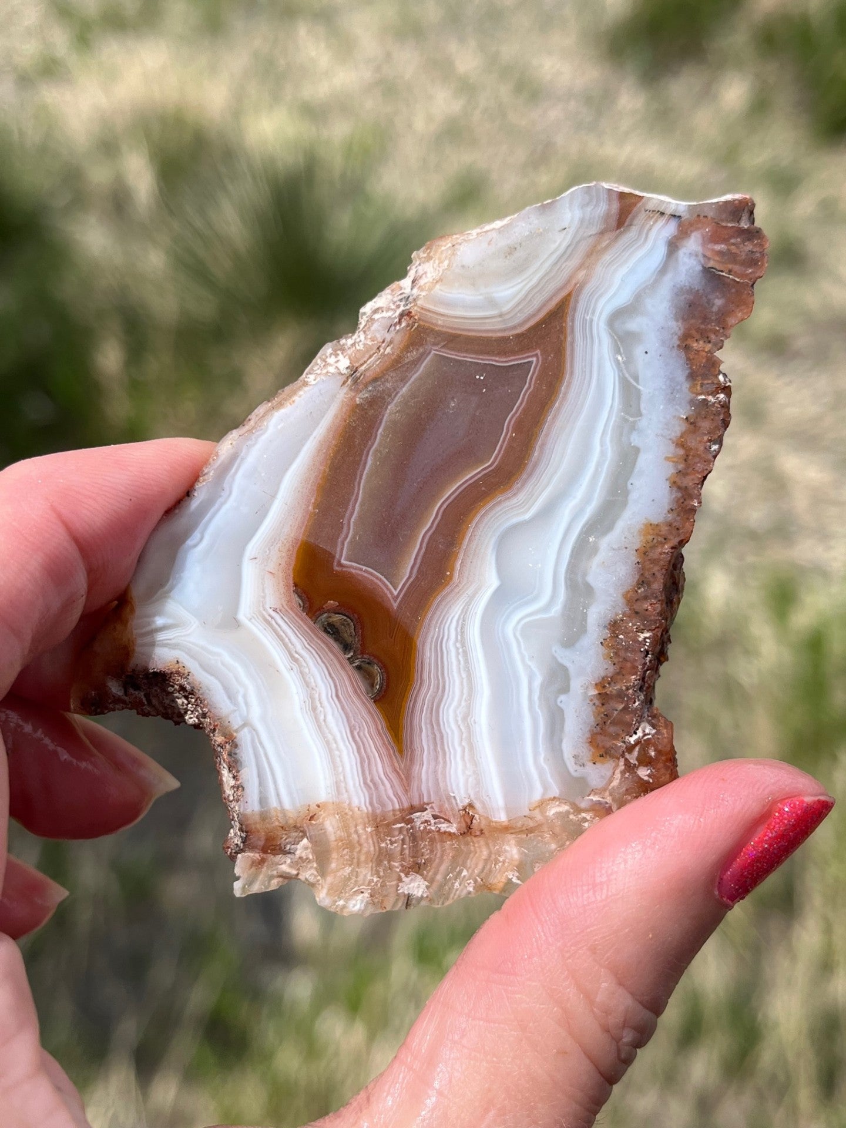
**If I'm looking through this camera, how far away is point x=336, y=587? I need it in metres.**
Approximately 0.111 m.

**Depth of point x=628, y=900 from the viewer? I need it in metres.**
Point x=628, y=900 sits about 0.099 m away.

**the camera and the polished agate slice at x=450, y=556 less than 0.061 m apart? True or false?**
False

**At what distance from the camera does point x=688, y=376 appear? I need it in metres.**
Maybe 0.107 m.

